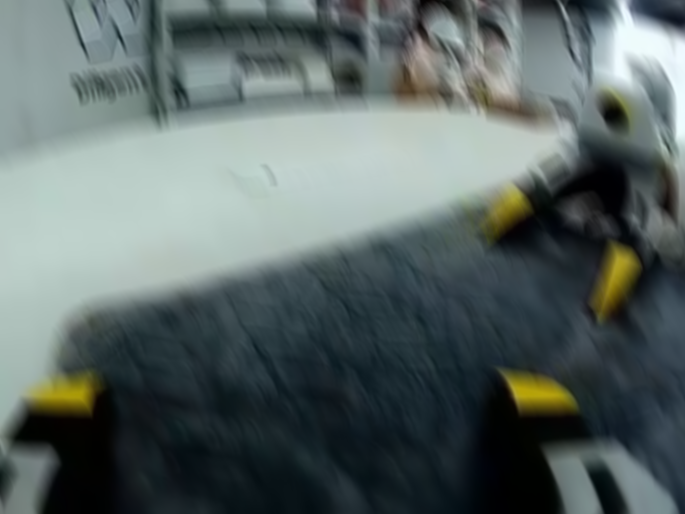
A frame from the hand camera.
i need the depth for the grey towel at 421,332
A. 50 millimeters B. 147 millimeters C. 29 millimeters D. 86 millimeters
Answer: B
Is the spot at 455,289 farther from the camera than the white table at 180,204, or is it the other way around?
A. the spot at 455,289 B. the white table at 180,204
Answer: B
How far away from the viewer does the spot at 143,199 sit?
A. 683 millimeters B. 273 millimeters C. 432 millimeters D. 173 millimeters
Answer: B
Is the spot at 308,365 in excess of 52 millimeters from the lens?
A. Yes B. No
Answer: A
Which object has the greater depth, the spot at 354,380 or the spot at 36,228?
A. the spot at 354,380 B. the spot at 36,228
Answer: B
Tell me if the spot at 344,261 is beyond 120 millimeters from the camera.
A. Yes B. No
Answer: A
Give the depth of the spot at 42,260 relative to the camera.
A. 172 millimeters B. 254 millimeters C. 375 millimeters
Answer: A
